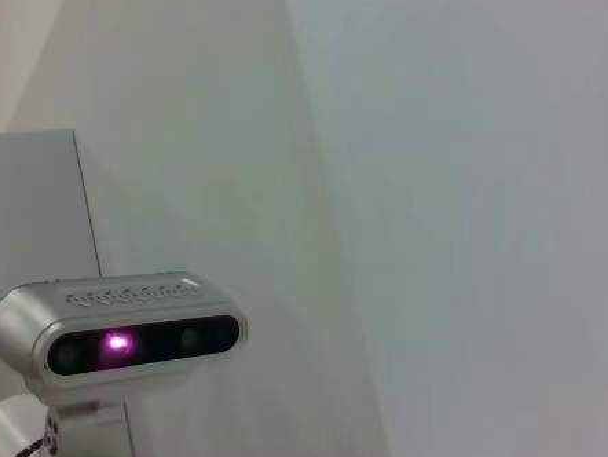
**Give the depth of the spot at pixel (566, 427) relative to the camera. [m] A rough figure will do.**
0.65 m

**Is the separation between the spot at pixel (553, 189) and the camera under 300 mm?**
no

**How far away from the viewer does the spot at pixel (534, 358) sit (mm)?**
668 mm

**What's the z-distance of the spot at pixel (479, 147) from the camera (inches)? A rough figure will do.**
27 in

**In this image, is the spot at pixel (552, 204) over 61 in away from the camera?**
no

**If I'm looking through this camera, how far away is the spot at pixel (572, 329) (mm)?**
629 mm

